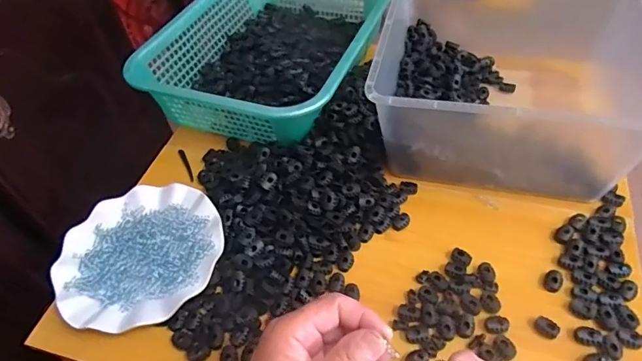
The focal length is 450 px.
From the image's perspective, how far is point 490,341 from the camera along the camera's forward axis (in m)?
0.418

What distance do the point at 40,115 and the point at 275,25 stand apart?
429mm

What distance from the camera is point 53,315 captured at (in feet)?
1.578

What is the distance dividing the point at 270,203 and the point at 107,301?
200 millimetres

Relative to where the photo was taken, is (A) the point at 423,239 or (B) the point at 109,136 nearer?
(A) the point at 423,239

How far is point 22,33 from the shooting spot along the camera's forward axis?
26.02 inches

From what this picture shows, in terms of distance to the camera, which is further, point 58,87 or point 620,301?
point 58,87

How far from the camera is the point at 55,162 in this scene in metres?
0.825

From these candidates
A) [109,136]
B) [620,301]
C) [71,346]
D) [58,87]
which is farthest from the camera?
[109,136]

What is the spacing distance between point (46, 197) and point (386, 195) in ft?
2.172

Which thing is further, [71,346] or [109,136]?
[109,136]

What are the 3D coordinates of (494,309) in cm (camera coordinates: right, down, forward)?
(17.0, 12.7, 43.7)

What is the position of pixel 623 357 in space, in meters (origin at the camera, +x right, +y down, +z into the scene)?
(0.271, 0.159, 0.400)

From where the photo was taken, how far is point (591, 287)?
443mm

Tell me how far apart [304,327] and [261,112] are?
1.024 ft

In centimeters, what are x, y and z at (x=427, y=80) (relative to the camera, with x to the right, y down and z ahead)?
(14.9, -14.1, 62.5)

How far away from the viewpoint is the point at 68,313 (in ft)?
1.492

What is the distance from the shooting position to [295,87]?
2.124 feet

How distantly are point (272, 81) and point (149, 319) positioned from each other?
0.371 meters

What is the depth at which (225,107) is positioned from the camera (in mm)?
572

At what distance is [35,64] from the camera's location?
0.710m

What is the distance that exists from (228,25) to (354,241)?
1.562 ft

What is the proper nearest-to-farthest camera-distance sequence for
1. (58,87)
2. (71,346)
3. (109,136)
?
(71,346) → (58,87) → (109,136)
